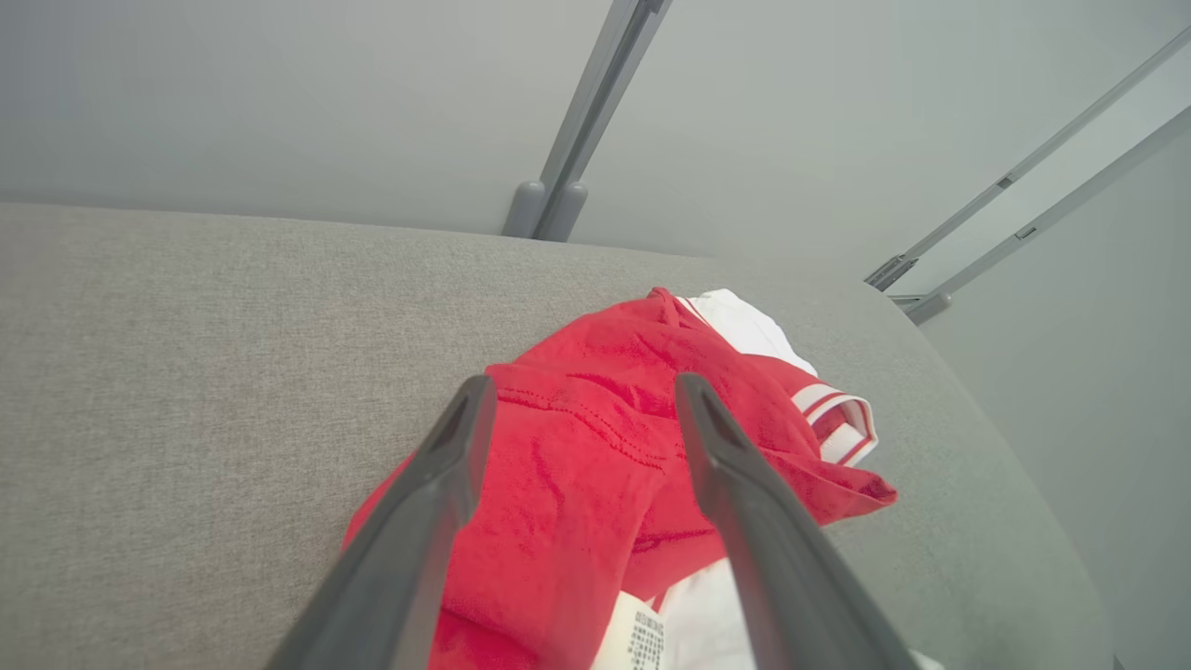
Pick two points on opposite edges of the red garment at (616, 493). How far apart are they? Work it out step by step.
Real size: about 14.1 cm
Opposite edges: (535, 346), (667, 587)
Size in the image = sqrt((667 - 535)^2 + (587 - 346)^2) = 275 px
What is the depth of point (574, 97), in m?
0.537
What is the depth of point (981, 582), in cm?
34.2
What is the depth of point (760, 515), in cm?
6.9
